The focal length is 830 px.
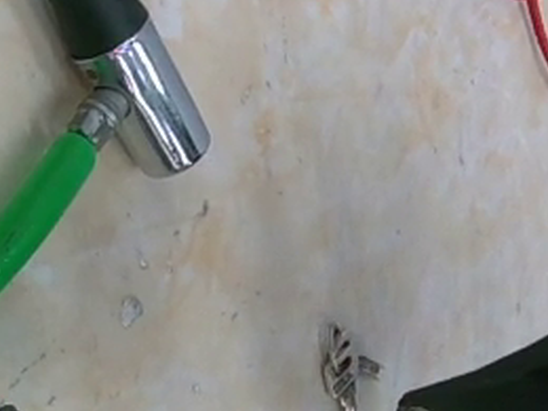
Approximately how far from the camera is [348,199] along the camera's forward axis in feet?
1.080

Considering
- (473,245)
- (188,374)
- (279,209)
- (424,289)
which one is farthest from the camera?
(473,245)

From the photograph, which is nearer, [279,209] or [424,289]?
[279,209]

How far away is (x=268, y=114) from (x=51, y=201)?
11.1 centimetres

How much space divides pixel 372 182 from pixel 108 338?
155 mm

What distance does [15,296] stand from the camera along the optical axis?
0.197 meters

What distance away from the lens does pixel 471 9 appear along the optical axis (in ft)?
1.392

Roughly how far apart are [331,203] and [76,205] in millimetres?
127

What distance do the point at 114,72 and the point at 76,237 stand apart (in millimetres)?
43

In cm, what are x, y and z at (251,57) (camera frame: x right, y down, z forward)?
(-0.8, -4.7, 27.8)

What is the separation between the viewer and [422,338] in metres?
0.385

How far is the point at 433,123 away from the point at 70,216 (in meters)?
0.220

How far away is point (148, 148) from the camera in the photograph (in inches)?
8.64

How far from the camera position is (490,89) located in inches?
17.59

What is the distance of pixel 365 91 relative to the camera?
34.0 cm

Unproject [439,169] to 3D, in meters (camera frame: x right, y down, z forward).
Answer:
(0.076, -0.016, 0.397)

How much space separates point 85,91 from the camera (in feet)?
0.715

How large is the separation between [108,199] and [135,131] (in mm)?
21

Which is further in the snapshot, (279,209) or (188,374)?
(279,209)

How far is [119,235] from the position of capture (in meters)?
0.227

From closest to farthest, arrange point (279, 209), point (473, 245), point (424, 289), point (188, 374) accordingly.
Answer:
point (188, 374) → point (279, 209) → point (424, 289) → point (473, 245)

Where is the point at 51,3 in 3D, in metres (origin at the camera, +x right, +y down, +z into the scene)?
(-0.053, -0.047, 0.199)
